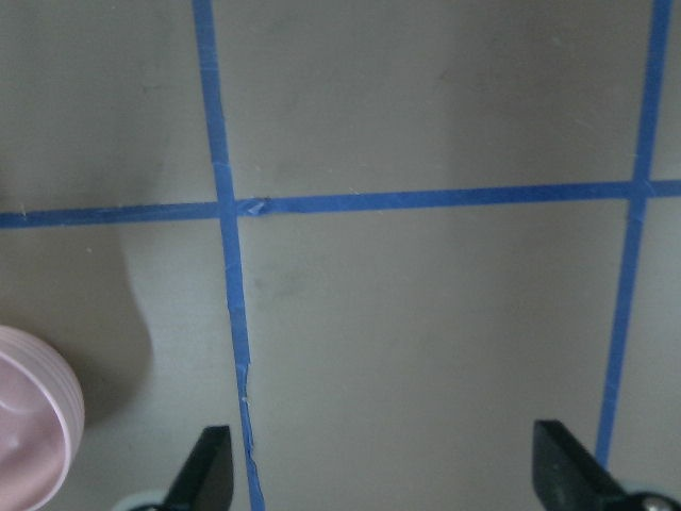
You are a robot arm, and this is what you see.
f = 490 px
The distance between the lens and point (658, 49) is 10.1 inches.
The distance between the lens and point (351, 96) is 10.4 inches.
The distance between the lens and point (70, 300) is 11.8 inches.
